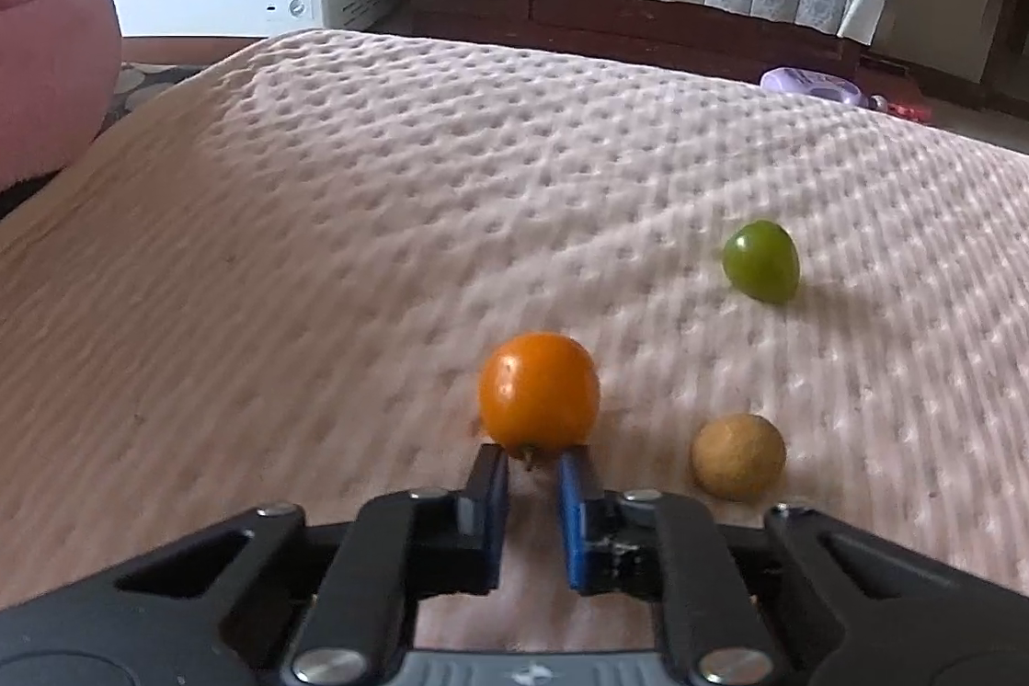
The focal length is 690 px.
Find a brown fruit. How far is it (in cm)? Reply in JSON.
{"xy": [737, 453], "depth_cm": 16.2}
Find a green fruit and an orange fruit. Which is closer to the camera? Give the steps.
Green fruit: at (763, 267), depth: about 22.9 cm
Orange fruit: at (538, 383), depth: about 16.5 cm
Compare the depths: 16.5 < 22.9
Answer: orange fruit
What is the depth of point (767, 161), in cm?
32.0
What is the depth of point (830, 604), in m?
0.067
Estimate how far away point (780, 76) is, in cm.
145.8
